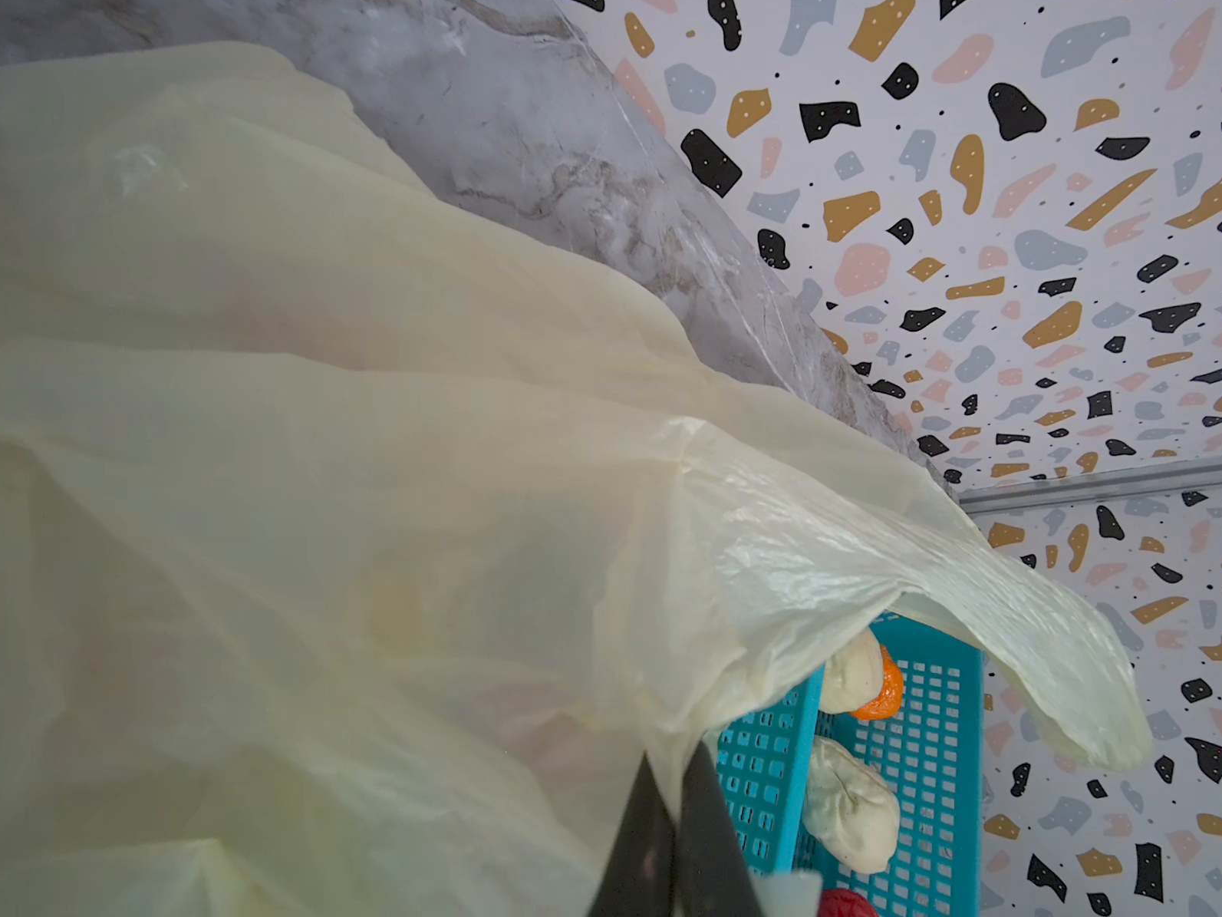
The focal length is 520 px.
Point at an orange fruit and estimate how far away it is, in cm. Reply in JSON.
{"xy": [890, 690], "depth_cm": 42.2}
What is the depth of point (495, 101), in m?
0.289
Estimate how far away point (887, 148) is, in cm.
40.1
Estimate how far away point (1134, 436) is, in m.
0.645
